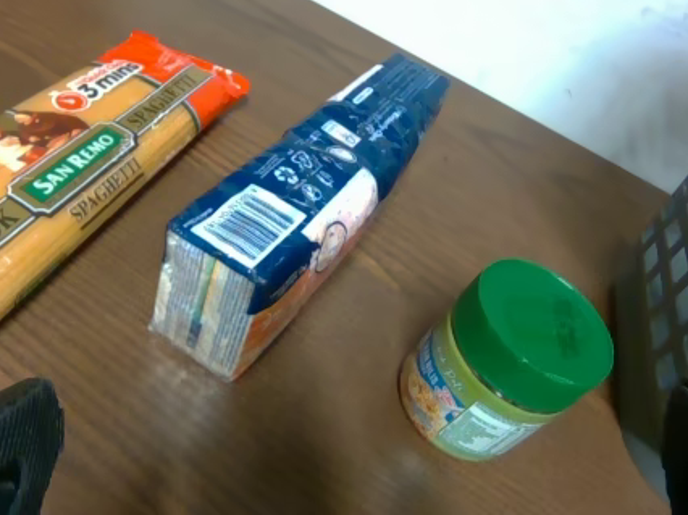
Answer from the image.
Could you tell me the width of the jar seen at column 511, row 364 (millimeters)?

62

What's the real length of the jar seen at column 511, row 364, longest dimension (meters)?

0.100

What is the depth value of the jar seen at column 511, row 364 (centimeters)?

21.2

